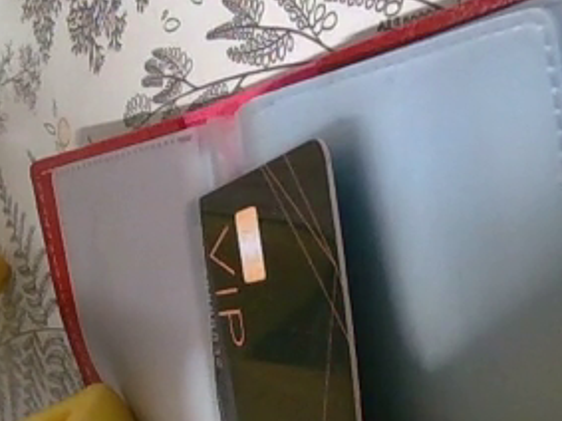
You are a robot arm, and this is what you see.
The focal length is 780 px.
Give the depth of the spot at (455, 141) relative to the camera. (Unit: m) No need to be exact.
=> 0.09 metres
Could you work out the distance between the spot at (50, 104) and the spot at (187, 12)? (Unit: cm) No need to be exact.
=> 7 centimetres
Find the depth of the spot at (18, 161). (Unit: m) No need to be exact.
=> 0.23 metres
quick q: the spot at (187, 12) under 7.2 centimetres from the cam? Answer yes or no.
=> No
